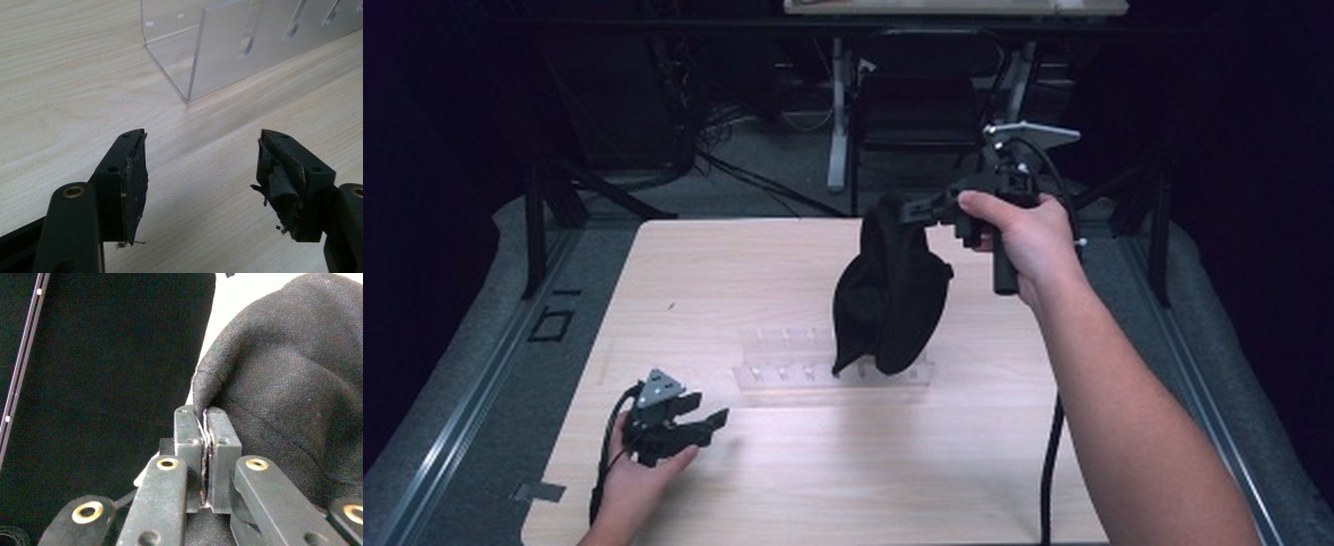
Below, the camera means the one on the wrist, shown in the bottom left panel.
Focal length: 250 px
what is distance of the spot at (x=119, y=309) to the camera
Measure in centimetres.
118.0 cm
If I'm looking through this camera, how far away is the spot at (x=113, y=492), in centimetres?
139.5 cm
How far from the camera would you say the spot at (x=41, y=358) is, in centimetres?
106.5 cm
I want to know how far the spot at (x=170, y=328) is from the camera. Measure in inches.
52.3 in
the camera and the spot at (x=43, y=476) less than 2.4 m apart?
yep
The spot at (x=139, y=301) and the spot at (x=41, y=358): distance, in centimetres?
53.2 cm
